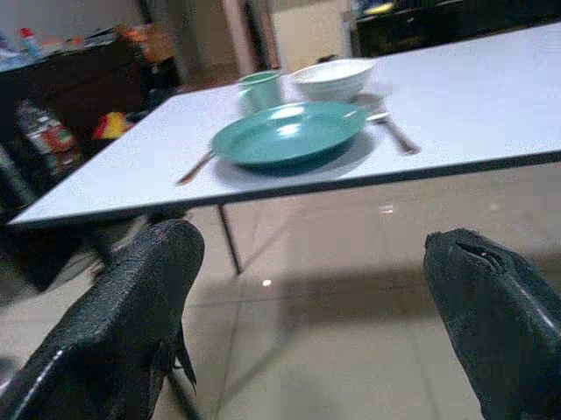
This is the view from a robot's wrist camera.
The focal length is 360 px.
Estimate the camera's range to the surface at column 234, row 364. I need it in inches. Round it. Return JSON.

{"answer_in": 40}

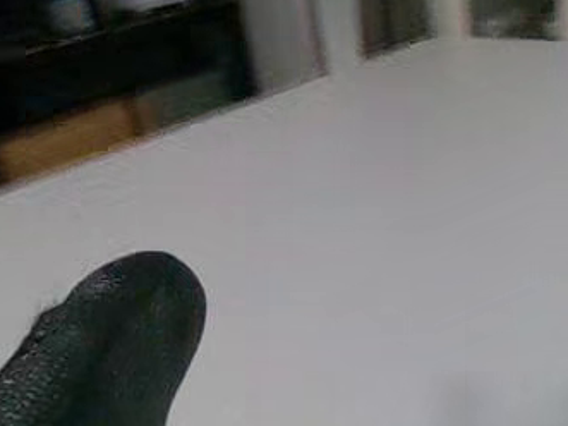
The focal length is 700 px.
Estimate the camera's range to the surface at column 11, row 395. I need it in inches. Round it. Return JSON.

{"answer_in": 3}

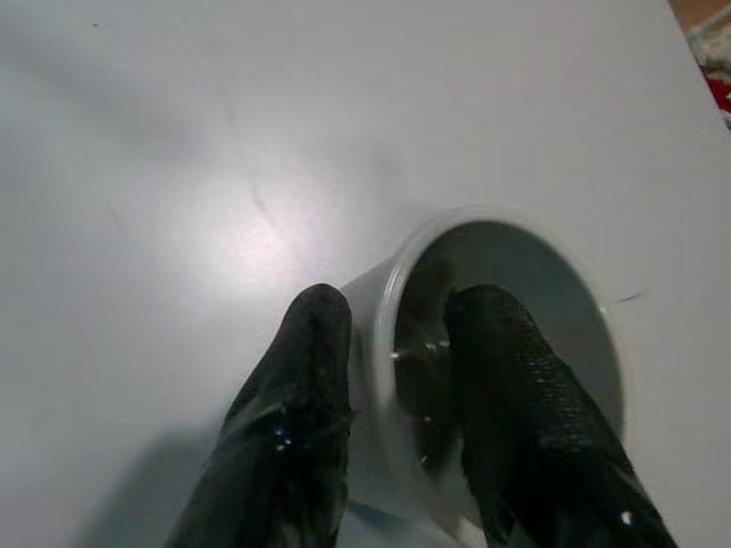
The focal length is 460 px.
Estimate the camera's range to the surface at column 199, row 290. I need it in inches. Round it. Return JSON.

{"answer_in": 6}

